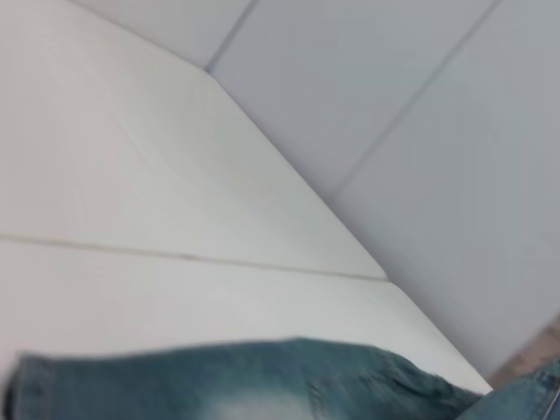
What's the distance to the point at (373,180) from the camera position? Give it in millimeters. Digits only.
1005

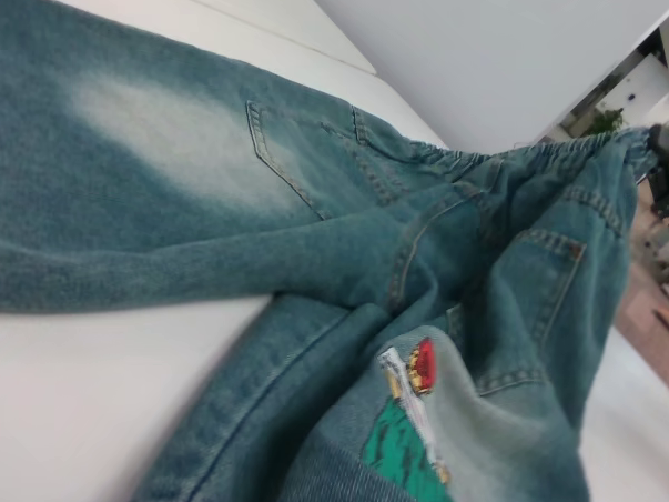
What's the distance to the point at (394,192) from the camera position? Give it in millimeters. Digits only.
496

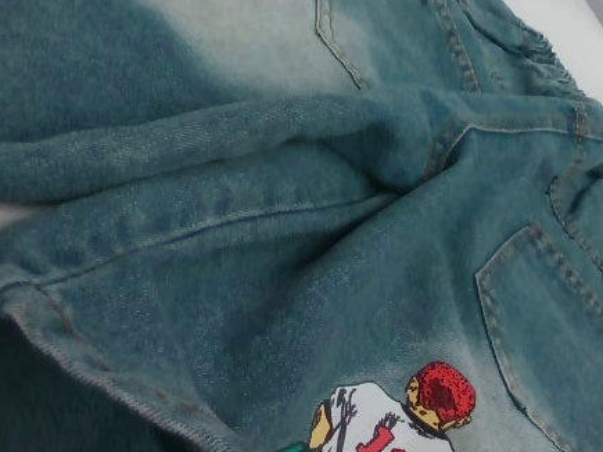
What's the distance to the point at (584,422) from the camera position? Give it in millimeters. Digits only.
388

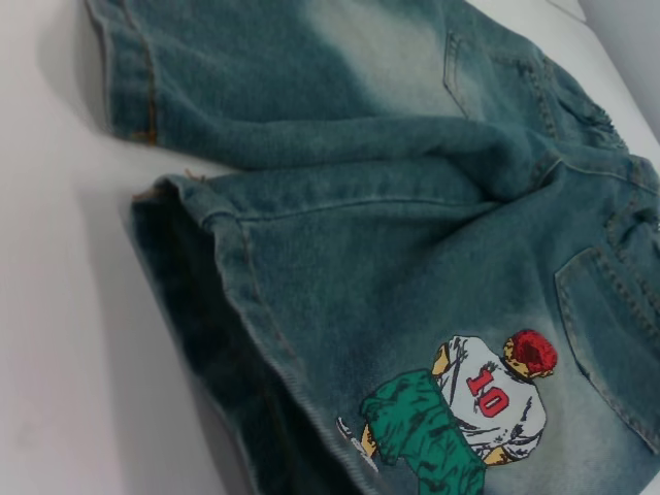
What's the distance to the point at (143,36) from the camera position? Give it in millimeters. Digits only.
225

